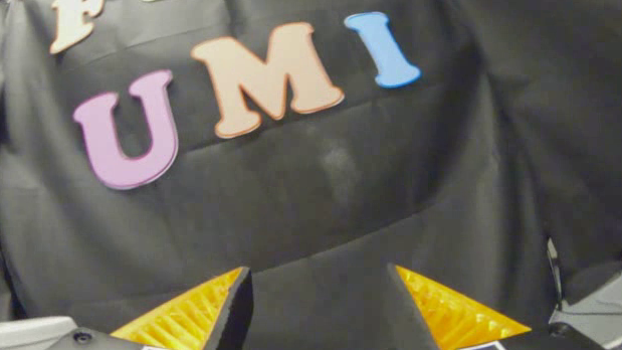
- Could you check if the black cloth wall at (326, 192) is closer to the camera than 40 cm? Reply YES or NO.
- NO.
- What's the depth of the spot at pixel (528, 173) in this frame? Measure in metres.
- ~0.843 m.
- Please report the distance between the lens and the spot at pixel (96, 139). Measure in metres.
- ~0.723 m.
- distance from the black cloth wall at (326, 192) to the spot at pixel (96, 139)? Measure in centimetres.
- ~61.1 cm.
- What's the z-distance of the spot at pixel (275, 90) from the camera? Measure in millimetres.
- ~794 mm.
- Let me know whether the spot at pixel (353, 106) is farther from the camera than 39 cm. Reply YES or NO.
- YES.
